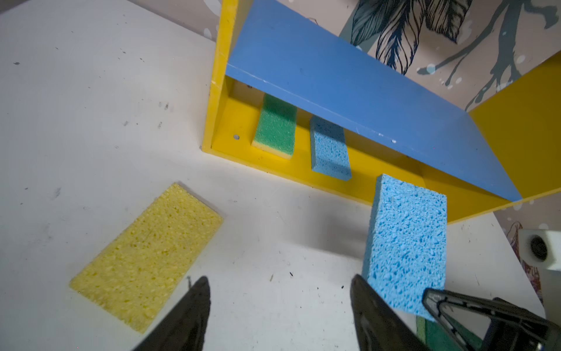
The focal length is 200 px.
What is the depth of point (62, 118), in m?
0.241
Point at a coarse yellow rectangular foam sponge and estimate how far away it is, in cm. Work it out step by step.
Position in the image: (129, 279)
Edge pixels: (121, 233), (182, 277)
Apparent size = sqrt((182 - 121)**2 + (277 - 233)**2) = 75 px
True size ~ 7.3 cm
Depth = focal length * true size / apparent size = 200 * 7.3 / 75 = 19.5 cm
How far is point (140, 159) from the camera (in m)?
0.255
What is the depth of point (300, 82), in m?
0.224
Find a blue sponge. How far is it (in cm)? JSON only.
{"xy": [404, 266], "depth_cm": 19.4}
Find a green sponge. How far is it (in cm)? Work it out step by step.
Position in the image: (273, 139)
Edge pixels: (258, 121), (295, 131)
Apparent size = sqrt((295 - 258)**2 + (131 - 121)**2) = 38 px
True size ~ 6.6 cm
Depth = focal length * true size / apparent size = 200 * 6.6 / 38 = 34.7 cm
